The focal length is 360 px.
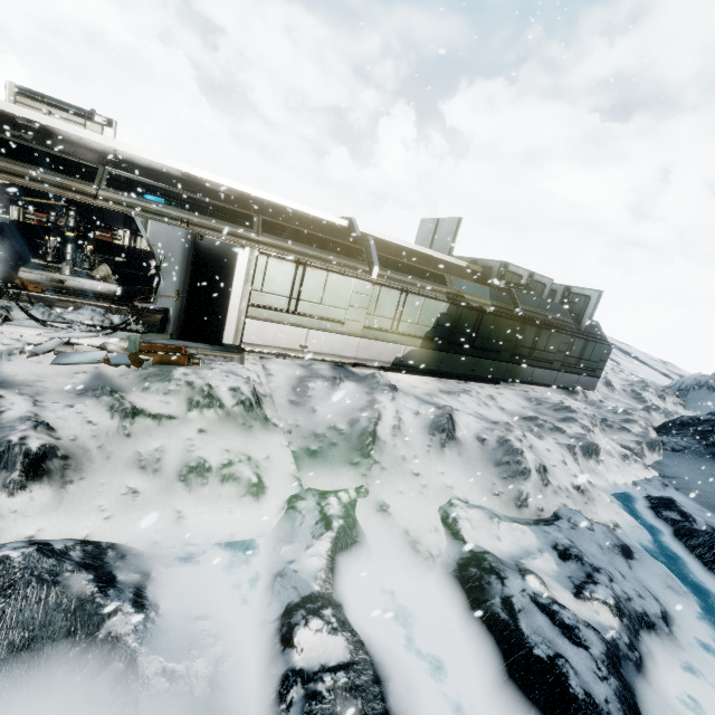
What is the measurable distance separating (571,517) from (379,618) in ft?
16.5

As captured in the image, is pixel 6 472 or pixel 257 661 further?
pixel 6 472

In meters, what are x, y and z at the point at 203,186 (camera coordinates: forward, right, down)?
(10.57, -4.54, -5.07)

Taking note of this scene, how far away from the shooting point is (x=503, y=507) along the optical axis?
24.3ft

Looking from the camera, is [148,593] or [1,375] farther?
[1,375]

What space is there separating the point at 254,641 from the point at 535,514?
6.03 metres

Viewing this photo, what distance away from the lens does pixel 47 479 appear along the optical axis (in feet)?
15.0

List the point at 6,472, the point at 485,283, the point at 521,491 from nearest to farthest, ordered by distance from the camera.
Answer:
the point at 6,472, the point at 521,491, the point at 485,283

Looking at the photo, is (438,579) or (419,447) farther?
(419,447)

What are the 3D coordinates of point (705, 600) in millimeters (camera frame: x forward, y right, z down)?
(6828, 6647, 4641)

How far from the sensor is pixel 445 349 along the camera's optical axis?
13266 millimetres

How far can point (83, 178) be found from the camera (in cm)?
1249

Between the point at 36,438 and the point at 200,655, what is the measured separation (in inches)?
133

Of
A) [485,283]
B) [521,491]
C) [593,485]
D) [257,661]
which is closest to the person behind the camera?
[257,661]

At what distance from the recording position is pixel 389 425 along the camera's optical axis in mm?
8211

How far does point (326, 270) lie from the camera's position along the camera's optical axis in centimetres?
1034

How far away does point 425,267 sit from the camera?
13.1 metres

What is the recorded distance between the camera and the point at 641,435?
44.9ft

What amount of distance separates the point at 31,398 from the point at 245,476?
339 centimetres

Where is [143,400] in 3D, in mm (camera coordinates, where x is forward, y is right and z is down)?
(6059, -3626, 729)

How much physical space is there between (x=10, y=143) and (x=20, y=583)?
13.3 m

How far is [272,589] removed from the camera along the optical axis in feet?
14.4

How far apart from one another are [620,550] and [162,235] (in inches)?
451
